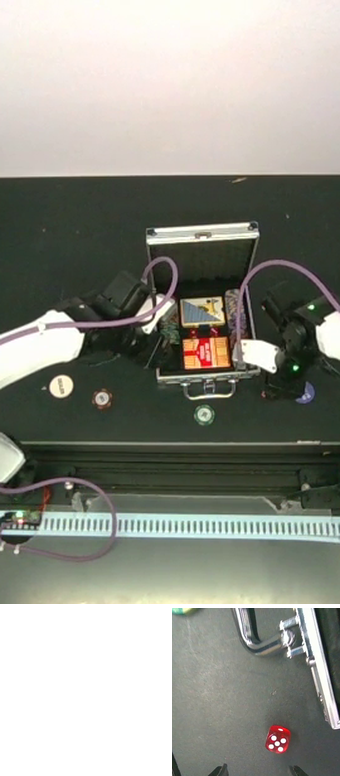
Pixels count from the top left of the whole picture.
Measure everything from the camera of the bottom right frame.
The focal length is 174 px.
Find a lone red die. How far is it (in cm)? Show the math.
Position in the image: (278, 739)
Endpoints: (274, 752), (282, 727)
Apparent size = √((282 − 274)² + (752 − 727)²) = 26 px
Physical size ≈ 2.0 cm
Depth = focal length × physical size / apparent size = 174 × 2.0 / 26 = 13.4 cm
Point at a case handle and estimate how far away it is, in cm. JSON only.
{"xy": [254, 639], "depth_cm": 11.5}
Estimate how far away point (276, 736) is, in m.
0.122
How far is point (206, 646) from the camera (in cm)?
12.8
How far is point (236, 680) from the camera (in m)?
0.132
